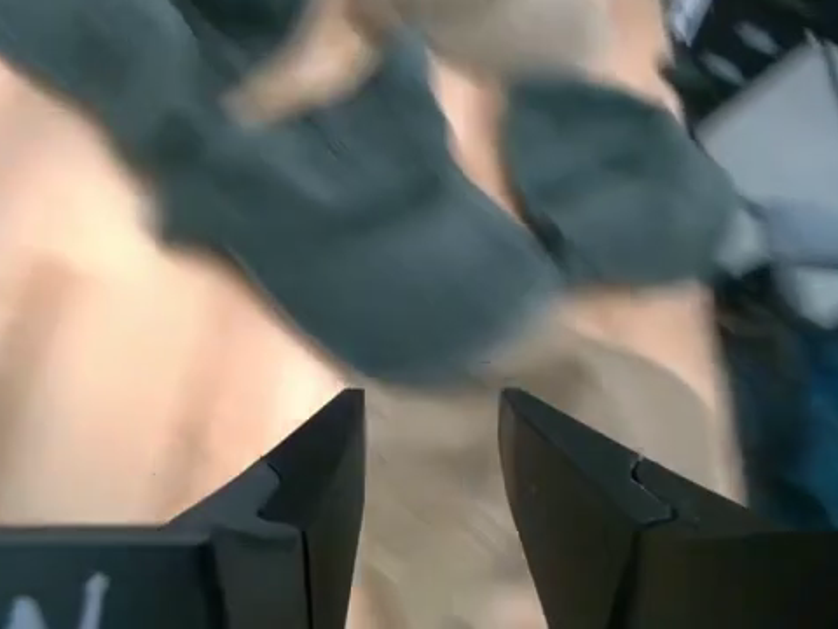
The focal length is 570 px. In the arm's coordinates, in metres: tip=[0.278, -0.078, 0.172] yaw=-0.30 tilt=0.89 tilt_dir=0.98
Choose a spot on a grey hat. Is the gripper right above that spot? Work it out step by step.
Grey hat: pixel (334, 200)
Going straight down, the gripper lands at: (278, 534)
Error right in the image: about 0.007 m
Error up in the image: about 0.156 m
Image right, in the arm's axes = (cos(yaw), sin(yaw)) = (cos(-0.30), sin(-0.30)) = (0.955, -0.296)
Image up, in the arm's axes = (-sin(yaw), cos(yaw)) = (0.296, 0.955)
Move = error right * image right + error up * image up = 0.007 * (0.955, -0.296) + 0.156 * (0.296, 0.955) = (0.053, 0.147) m
Target = tip + move = (0.278, -0.078) + (0.053, 0.147) = (0.331, 0.069) m
Length of the move = sqrt(0.053^2 + 0.147^2) = 0.156 m
Lined up (within 0.02 m)? 0.156 >= 0.02, so no
